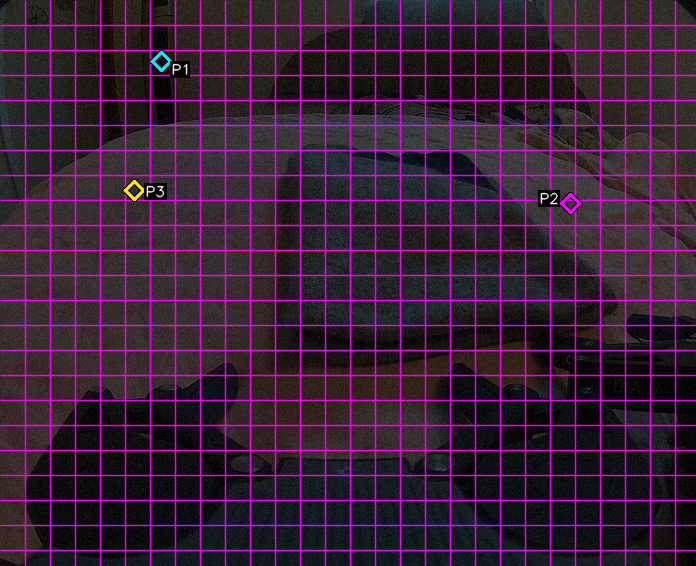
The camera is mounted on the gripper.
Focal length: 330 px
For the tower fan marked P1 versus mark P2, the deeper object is the tower fan marked P1.
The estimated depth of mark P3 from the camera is 31.8 cm.
